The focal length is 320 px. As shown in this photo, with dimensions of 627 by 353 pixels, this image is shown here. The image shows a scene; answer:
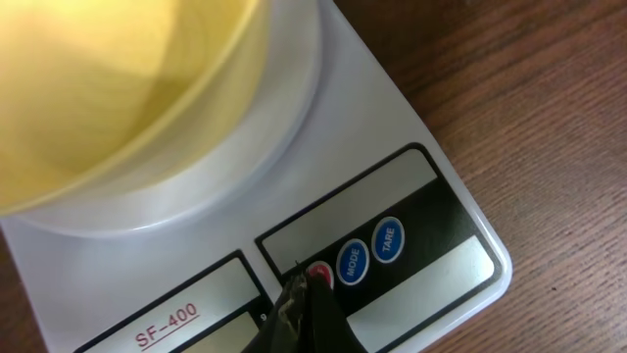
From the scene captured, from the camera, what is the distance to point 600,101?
13.7 cm

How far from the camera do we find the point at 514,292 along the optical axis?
12.3cm

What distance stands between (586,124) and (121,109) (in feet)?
0.599

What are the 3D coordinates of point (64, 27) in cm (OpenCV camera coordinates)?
(-8.7, -5.2, 11.0)

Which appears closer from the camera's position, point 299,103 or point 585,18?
point 299,103

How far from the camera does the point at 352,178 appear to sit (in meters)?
0.113

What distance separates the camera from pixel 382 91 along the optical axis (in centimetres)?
11.9

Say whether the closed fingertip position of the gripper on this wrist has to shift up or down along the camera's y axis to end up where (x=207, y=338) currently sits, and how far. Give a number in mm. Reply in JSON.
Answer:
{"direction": "down", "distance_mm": 21}

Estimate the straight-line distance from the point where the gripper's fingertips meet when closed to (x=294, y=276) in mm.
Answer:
15

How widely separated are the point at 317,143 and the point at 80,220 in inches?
3.23

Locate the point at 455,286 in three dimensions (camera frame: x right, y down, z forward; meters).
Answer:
(0.049, 0.038, 0.109)

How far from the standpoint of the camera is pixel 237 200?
0.112 metres

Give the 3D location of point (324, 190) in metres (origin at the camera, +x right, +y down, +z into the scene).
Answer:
(0.004, 0.005, 0.112)

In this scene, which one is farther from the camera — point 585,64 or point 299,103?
point 585,64

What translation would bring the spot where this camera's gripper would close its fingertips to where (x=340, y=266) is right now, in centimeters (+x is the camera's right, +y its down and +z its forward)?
(1.0, -0.3, 1.5)

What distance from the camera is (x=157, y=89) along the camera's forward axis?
10.4cm

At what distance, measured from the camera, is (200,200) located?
0.333 feet

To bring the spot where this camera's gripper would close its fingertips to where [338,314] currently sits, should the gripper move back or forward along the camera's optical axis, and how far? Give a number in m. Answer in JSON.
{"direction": "back", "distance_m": 0.027}

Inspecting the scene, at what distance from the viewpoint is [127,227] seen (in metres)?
0.102

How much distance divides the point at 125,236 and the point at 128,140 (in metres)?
0.031

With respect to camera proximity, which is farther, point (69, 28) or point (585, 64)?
point (585, 64)

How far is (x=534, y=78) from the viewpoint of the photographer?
0.461 ft

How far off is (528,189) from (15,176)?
0.179 m

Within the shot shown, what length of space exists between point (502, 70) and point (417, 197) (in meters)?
0.079

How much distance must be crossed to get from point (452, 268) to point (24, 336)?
6.84 inches
